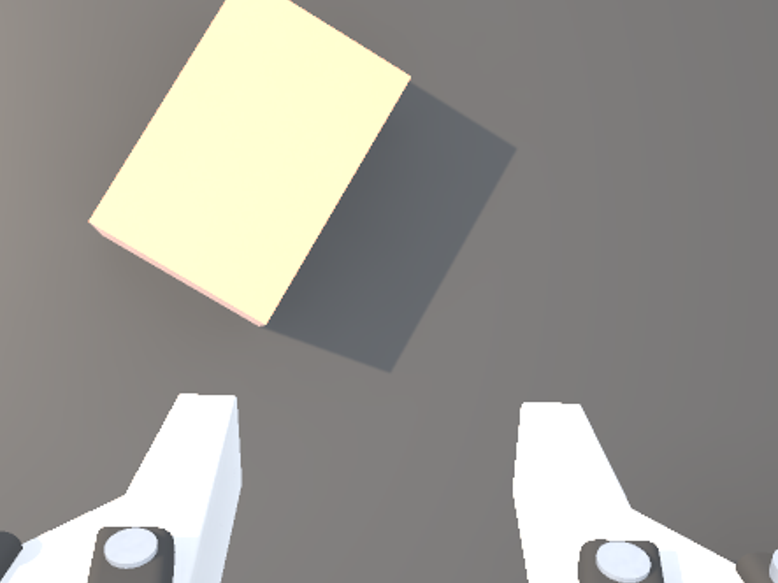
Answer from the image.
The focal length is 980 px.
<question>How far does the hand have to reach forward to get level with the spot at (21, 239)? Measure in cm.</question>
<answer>8.8 cm</answer>
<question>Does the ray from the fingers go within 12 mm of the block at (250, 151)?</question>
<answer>no</answer>
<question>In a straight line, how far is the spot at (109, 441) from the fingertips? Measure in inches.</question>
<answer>4.1 in</answer>
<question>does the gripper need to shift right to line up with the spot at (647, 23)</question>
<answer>yes</answer>
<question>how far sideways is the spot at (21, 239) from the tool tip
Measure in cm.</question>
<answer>left by 7.4 cm</answer>
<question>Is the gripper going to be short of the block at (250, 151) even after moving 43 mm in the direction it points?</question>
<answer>yes</answer>
